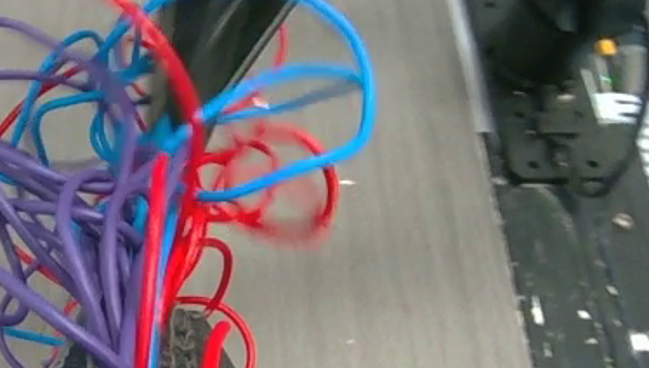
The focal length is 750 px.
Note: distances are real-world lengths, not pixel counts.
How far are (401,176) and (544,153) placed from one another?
0.316 ft

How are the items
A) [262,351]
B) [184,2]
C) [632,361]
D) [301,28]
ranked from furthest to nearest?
[301,28], [632,361], [262,351], [184,2]

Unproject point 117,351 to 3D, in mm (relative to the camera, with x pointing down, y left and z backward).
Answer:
(24, 30, -105)

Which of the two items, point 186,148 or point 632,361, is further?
point 632,361

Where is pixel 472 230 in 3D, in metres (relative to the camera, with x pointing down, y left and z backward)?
(0.031, -0.093, -0.519)

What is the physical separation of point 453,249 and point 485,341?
62 mm

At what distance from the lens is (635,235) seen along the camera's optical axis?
0.53m

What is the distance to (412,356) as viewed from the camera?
46.6 cm

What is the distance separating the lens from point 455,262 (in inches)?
19.83

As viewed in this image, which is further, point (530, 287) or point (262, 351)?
point (530, 287)

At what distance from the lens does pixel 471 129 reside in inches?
22.07

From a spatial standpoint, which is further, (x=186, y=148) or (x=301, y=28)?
(x=301, y=28)

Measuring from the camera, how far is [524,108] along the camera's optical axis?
564 millimetres

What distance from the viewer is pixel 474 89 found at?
22.81 inches

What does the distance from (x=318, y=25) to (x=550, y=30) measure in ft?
0.52

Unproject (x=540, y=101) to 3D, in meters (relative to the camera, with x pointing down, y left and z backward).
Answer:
(-0.056, -0.144, -0.567)

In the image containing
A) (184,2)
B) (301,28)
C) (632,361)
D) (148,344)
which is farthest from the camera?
(301,28)

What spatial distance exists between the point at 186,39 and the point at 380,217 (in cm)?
38.0

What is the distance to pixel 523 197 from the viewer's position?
537 millimetres

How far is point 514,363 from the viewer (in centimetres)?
47.6

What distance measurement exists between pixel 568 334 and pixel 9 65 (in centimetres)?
41.5

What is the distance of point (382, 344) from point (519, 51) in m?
0.23

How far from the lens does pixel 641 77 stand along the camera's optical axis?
60.4 cm
